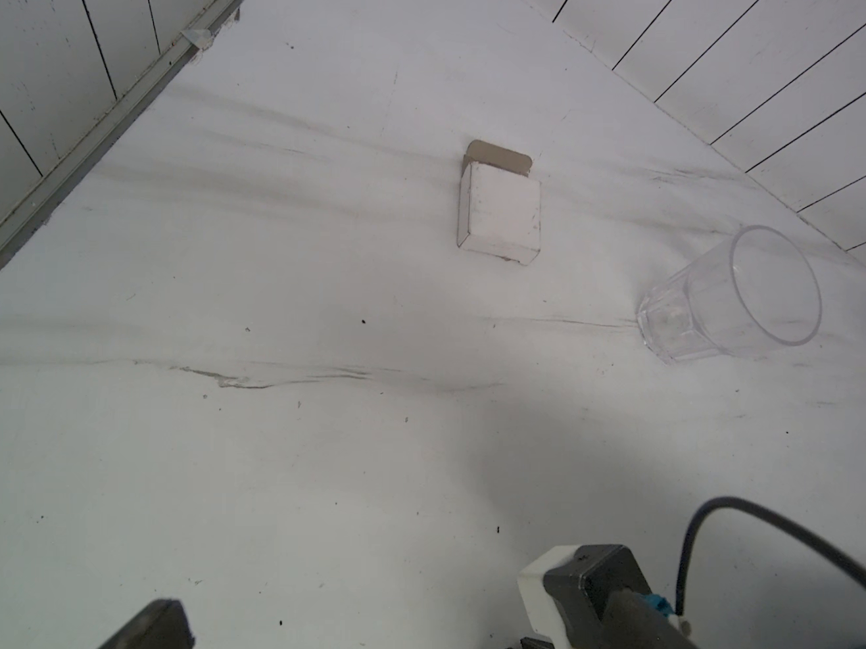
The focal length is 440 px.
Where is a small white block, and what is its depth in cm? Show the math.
Position in the image: (499, 201)
Opposite edges: (490, 253), (511, 172)
Apparent size = √((511 - 490)² + (253 - 172)²) = 84 px
Real size ≈ 6.5 cm
Distance = focal length · real size / apparent size = 440 · 6.5 / 84 = 34.0 cm
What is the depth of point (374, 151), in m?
0.34
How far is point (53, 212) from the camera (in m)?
0.27
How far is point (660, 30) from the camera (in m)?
0.42
